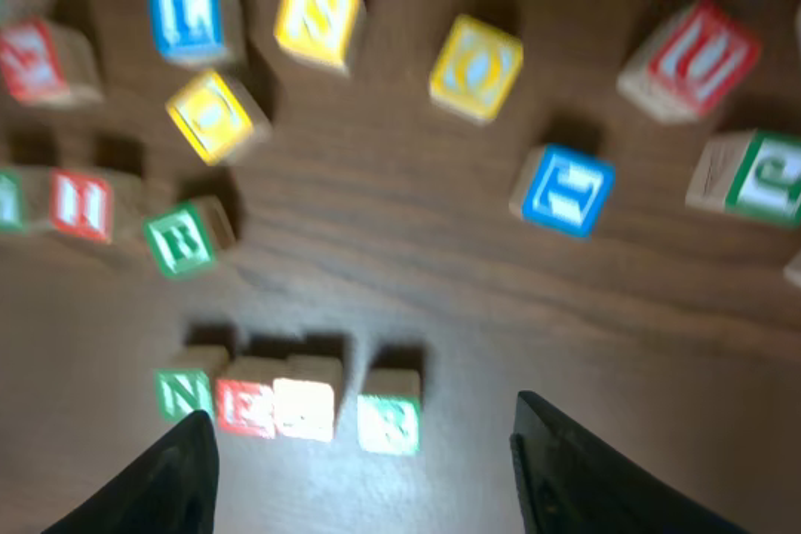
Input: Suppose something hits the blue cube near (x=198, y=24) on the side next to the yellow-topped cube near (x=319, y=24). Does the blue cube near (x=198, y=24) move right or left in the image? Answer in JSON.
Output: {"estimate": "left"}
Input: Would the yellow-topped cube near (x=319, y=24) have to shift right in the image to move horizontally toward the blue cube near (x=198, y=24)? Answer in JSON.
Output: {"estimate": "no"}
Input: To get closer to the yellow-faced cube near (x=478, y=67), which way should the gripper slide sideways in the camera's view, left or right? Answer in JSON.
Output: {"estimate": "right"}
